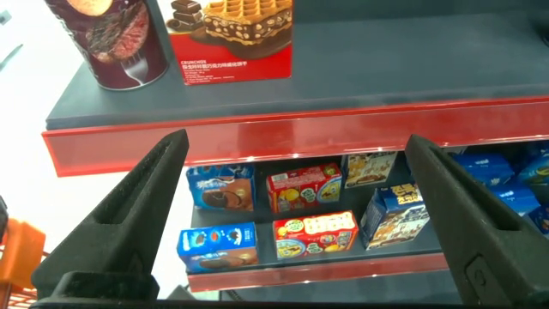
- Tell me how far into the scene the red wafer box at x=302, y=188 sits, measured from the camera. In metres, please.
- 0.47 metres
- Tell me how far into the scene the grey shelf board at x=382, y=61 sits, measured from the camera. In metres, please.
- 0.24 metres
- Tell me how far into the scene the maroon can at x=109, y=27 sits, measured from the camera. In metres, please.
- 0.19 metres
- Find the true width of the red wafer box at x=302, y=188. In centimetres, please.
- 7 centimetres
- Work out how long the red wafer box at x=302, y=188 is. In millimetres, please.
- 122 millimetres
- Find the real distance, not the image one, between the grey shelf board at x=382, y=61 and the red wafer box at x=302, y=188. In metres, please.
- 0.27 metres
